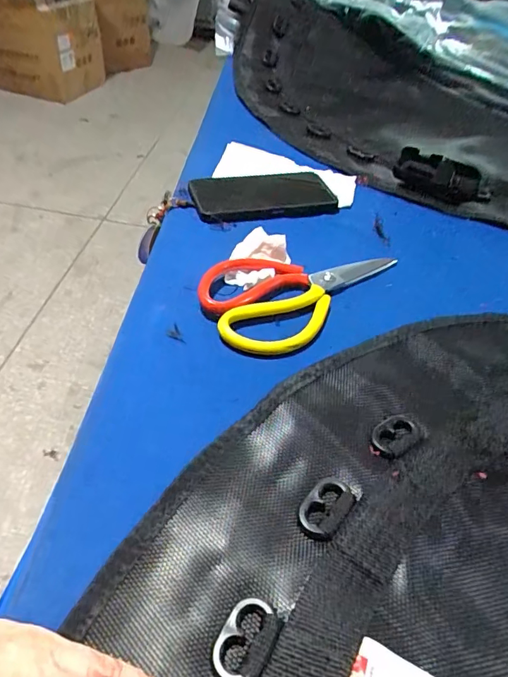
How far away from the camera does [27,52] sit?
2.236 m

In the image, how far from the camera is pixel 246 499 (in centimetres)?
28.1

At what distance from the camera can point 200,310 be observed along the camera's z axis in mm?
393

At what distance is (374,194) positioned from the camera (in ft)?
1.949

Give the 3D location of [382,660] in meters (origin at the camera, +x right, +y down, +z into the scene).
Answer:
(0.062, 0.156, 0.223)

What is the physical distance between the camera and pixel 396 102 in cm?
90.3

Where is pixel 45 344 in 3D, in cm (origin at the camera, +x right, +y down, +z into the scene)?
(-59.2, 1.7, 130.5)

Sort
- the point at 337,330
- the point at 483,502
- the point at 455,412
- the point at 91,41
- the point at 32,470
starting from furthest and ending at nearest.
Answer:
the point at 91,41 → the point at 32,470 → the point at 337,330 → the point at 455,412 → the point at 483,502

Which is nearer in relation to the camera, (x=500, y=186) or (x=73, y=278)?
(x=500, y=186)

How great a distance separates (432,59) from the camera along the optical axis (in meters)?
0.918

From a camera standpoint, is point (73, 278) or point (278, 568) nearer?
point (278, 568)

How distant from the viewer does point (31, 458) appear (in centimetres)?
105.8

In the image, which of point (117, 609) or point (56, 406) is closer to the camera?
point (117, 609)

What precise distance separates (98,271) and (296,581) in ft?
4.858

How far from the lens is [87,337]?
1.341m

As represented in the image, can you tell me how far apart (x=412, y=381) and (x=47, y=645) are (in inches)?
11.21

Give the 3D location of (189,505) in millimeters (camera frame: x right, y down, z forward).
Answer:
(-39, 100, 275)

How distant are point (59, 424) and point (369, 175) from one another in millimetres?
909

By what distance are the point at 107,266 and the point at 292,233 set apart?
1218 millimetres

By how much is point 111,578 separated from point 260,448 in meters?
0.115

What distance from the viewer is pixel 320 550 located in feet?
0.863

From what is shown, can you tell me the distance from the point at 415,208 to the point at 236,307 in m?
0.321

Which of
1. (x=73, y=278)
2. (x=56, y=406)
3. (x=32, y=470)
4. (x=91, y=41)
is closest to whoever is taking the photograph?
(x=32, y=470)
